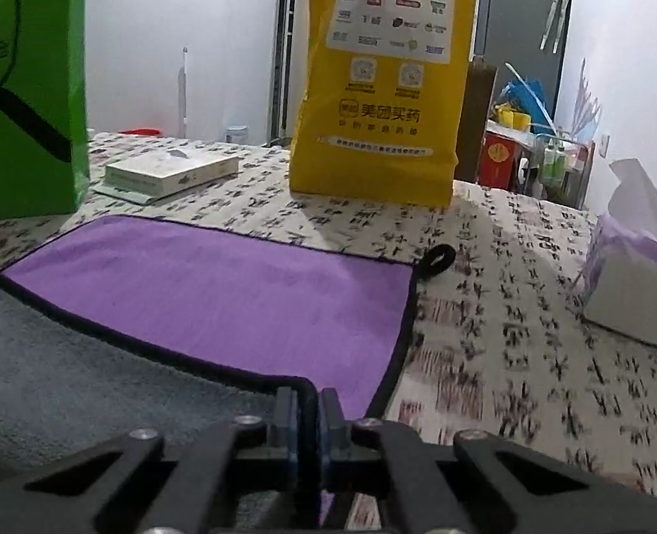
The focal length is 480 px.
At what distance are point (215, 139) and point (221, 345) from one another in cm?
290.4

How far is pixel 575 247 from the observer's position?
0.471 m

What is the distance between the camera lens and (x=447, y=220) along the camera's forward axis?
19.68 inches

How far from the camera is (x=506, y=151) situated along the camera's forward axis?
1.843 metres

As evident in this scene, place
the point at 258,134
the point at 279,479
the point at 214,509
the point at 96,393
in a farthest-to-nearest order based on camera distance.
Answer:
the point at 258,134
the point at 96,393
the point at 279,479
the point at 214,509

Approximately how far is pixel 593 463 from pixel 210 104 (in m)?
2.977

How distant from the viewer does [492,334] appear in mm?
306

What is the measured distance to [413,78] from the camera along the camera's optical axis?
446 millimetres

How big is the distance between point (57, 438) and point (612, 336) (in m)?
0.357

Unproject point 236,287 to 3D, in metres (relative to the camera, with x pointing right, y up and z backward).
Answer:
(-0.062, -0.014, -0.321)

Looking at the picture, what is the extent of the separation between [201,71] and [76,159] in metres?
2.622

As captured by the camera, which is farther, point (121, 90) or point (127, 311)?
point (121, 90)

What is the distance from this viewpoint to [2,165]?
1.268ft

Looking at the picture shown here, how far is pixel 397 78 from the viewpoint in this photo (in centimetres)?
44.5

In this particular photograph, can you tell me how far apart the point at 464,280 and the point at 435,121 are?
18.9 cm

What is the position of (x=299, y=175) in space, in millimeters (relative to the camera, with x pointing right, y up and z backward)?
(-31, 101, -523)

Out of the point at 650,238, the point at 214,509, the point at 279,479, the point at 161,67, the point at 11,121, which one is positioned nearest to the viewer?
the point at 214,509

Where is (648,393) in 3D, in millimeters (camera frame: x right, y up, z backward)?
(209, -79, -255)

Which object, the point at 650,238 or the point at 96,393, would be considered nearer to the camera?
the point at 96,393

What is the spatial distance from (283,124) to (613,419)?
405.3 centimetres

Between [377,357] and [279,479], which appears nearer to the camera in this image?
[279,479]

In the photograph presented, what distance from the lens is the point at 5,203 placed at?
40.1 cm

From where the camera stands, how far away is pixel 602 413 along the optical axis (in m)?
0.238
